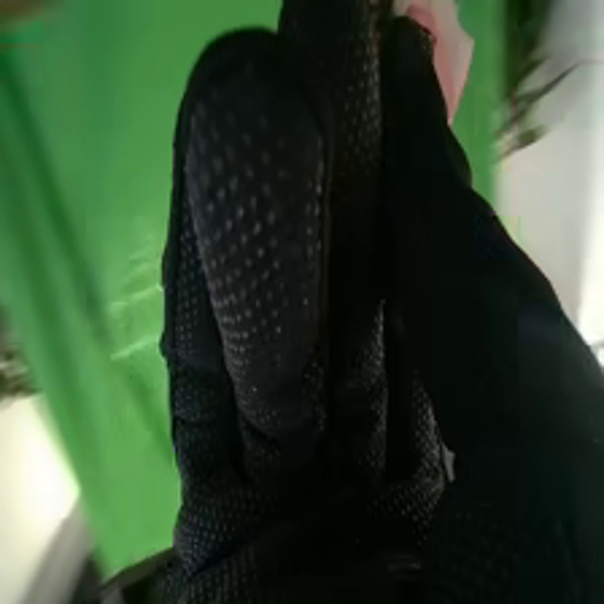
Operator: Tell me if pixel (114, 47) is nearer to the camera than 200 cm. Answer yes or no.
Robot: Yes.
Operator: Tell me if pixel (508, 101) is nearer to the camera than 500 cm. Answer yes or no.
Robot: Yes.
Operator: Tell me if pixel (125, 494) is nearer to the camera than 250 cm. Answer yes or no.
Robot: Yes.
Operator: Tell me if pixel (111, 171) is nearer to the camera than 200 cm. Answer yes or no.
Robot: Yes.
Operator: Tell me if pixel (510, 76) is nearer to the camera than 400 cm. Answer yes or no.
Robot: Yes.
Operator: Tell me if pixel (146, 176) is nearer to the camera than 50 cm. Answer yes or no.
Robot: No.
